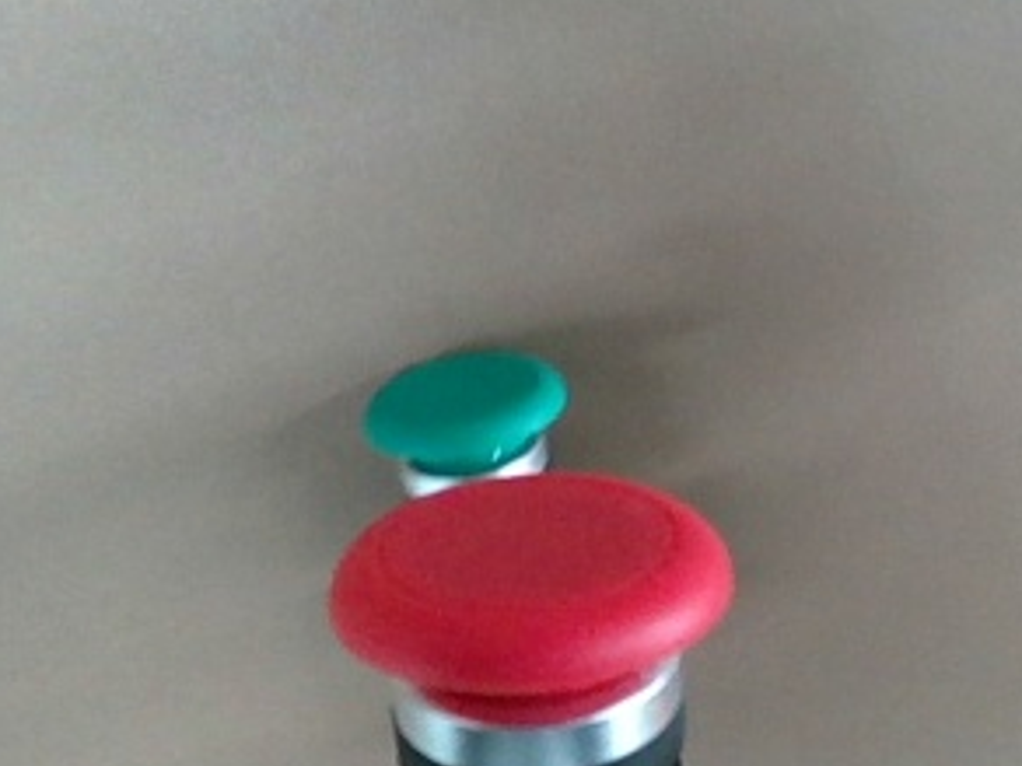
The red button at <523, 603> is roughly 1.5 in across.
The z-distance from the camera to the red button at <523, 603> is 4.9 in.
